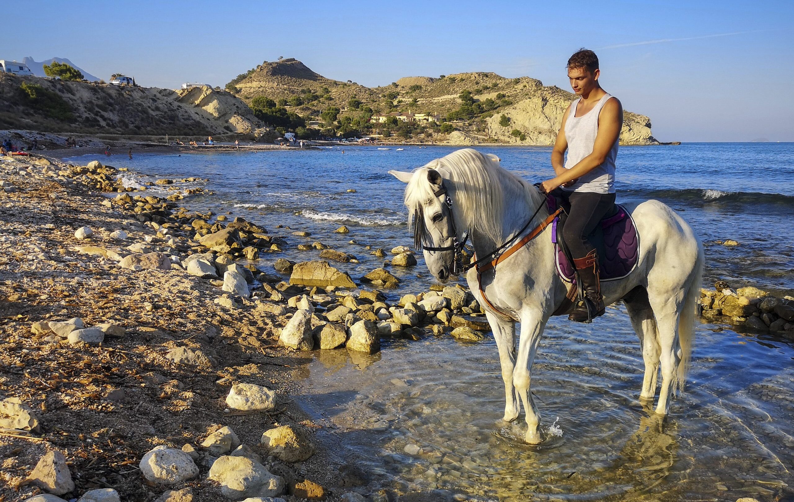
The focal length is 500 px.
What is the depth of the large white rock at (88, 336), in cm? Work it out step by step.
Edges: (67, 336), (104, 336)
True size ≈ 37.6 cm
Apparent size = 104 − 67 = 37 px
Distance = focal length × true size / apparent size = 500 × 37.6 / 37 = 508.1 cm
